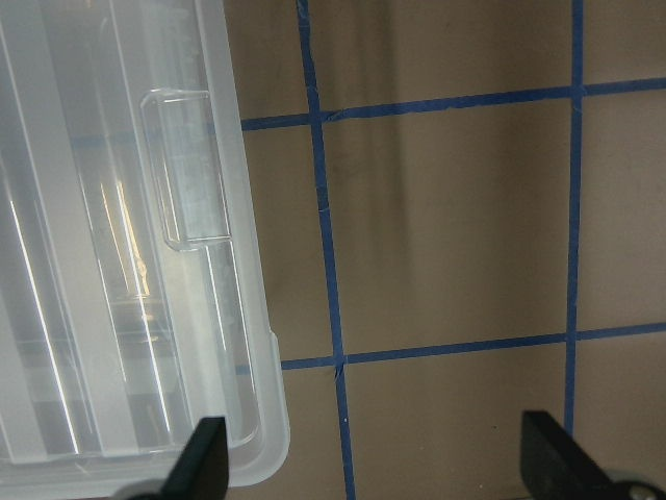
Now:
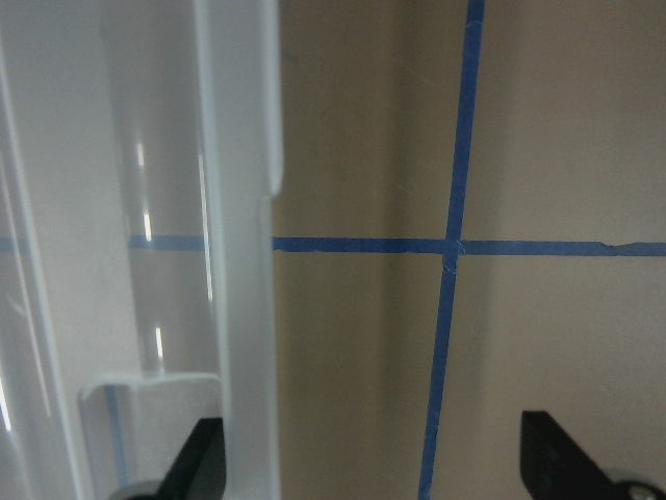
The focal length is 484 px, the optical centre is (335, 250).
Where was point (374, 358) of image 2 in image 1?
[525, 188]
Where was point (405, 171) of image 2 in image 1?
[538, 36]
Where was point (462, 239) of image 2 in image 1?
[584, 84]
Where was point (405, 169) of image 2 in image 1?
[538, 34]
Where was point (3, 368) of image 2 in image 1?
[257, 222]
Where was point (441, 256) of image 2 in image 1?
[570, 99]
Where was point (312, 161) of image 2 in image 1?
[472, 37]
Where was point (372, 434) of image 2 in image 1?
[527, 253]
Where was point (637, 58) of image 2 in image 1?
out of view
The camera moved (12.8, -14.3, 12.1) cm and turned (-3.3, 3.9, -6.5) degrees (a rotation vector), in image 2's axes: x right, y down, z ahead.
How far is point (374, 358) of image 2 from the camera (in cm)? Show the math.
Same point in image 1: (525, 188)
Lens distortion: small
Without the rotation = (525, 188) rotated by (3.3, -3.9, 6.5) degrees = (496, 181)
Parallax in y = 181 - 358 = -177 px
Pixels from centre = 181 - 250 = -69 px
Depth = (focal length * move down - pixels from centre * move ahead) / parallax = (484 * (-14.3) - (-69) * 12.1) / (-177) = (-6921.2 - (-834.9)) / (-177) = -6086.3 / (-177) = 34.4 cm
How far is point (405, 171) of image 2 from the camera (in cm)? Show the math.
Same point in image 1: (538, 36)
Lens distortion: small
Without the rotation = (538, 36) rotated by (3.3, -3.9, 6.5) degrees = (529, 31)
Parallax in y = 31 - 171 = -140 px
Pixels from centre = 31 - 250 = -219 px
Depth = (focal length * move down - pixels from centre * move ahead) / parallax = (484 * (-14.3) - (-219) * 12.1) / (-140) = (-6921.2 - (-2649.9)) / (-140) = -4271.3 / (-140) = 30.5 cm
